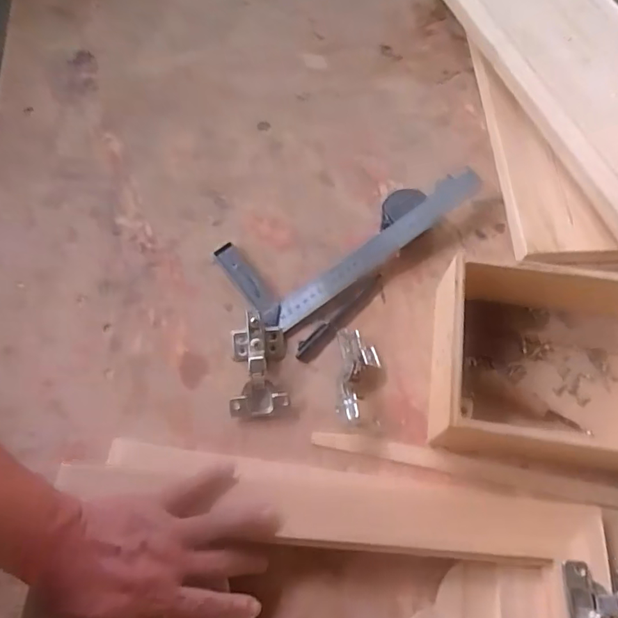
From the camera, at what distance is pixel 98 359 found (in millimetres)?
533

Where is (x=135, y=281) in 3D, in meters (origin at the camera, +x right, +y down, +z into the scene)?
(-0.195, -0.031, 0.569)

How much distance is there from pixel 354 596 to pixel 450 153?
0.52 m

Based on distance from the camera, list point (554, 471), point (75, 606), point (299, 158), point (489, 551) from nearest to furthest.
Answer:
point (75, 606) < point (489, 551) < point (554, 471) < point (299, 158)

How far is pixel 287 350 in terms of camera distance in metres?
0.54

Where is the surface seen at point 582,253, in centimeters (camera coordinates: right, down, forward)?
(29.1, -5.9, 54.3)

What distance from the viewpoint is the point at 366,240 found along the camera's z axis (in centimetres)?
57.9

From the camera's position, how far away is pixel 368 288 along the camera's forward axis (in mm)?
567

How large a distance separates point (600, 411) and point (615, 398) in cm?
2.3

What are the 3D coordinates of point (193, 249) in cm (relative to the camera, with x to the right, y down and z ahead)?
(-13.3, -6.8, 58.5)

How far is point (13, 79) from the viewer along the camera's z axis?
707mm

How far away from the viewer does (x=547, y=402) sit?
0.50 metres

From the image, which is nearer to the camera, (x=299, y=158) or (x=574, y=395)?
(x=574, y=395)

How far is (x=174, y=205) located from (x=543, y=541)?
0.52 metres

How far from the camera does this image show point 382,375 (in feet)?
1.74

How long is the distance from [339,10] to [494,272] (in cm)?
50.0

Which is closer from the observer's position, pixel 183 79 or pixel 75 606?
pixel 75 606

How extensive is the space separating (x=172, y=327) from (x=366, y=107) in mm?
386

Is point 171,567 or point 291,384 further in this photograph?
point 291,384

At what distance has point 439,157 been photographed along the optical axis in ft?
2.15

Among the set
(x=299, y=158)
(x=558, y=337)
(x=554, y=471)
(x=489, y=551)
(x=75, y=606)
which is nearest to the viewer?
(x=75, y=606)

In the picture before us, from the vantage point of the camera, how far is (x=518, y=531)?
0.43m

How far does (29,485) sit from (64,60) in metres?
0.60
